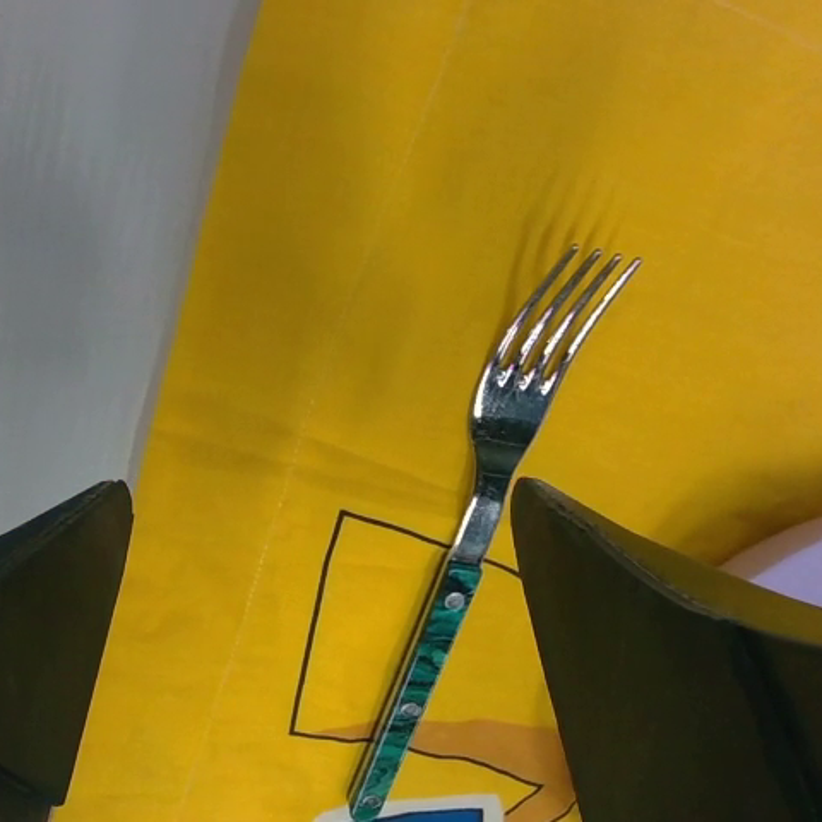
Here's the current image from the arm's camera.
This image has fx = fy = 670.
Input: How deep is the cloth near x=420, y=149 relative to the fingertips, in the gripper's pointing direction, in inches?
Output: Around 3.0 inches to go.
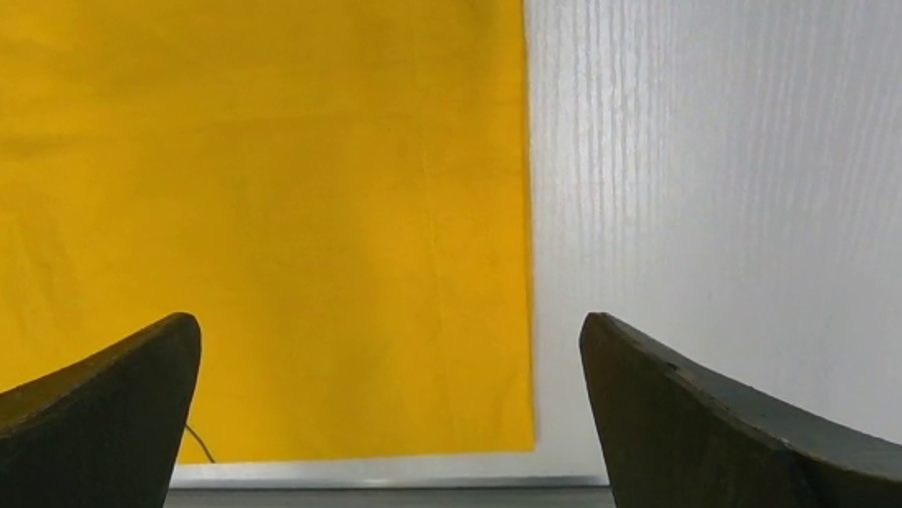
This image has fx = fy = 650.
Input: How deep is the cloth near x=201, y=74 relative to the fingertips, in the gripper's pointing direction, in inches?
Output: Around 5.7 inches to go.
